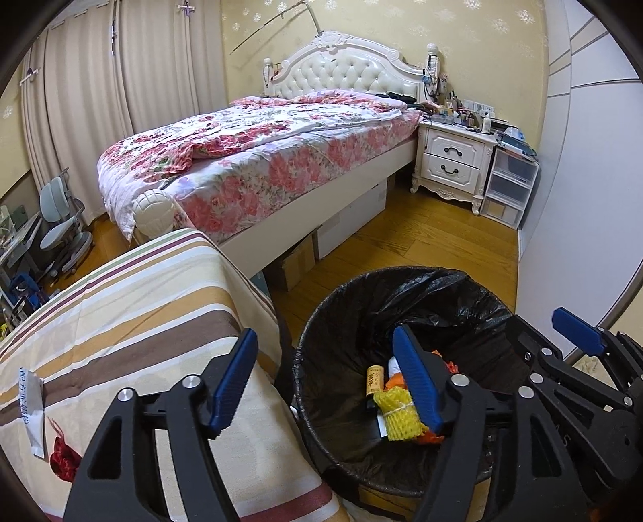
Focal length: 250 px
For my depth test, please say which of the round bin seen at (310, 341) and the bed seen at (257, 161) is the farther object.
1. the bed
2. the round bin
1
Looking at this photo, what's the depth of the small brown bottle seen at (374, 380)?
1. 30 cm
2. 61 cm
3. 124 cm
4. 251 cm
1
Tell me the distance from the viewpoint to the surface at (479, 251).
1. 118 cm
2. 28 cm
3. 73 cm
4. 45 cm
1
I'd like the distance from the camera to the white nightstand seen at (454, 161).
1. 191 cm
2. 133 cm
2
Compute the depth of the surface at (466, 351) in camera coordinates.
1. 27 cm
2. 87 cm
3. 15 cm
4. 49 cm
1
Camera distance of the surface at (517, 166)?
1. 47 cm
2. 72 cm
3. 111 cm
3
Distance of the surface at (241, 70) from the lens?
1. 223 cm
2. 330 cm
1
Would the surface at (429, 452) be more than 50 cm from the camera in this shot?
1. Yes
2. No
2
